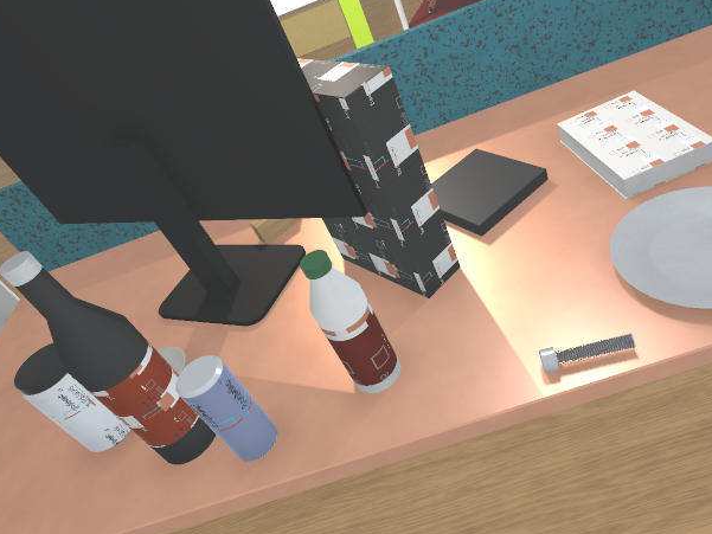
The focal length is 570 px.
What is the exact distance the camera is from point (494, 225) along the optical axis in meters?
0.81

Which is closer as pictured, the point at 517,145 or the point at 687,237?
the point at 687,237

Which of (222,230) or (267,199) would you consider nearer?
(267,199)

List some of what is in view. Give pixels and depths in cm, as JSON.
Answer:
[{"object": "can", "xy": [226, 407], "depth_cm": 61.0}, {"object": "bolt", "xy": [584, 352], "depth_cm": 58.1}, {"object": "bottle", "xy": [113, 364], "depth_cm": 60.4}]

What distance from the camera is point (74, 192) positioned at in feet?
3.08

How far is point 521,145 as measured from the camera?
93.6cm

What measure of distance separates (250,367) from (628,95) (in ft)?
2.31

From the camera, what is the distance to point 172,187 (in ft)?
2.66

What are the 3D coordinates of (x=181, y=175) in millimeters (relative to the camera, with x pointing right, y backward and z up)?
(-234, -792, 123)

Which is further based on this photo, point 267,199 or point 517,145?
point 517,145

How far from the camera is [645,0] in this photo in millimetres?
1001

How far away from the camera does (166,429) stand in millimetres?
668

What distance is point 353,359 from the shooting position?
634 millimetres

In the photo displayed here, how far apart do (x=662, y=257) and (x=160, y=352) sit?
680 mm

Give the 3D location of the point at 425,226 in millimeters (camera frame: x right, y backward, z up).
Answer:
(87, -706, 50)

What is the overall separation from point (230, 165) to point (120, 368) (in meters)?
0.28

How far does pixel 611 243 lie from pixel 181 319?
25.23 inches

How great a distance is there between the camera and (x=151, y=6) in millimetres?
605
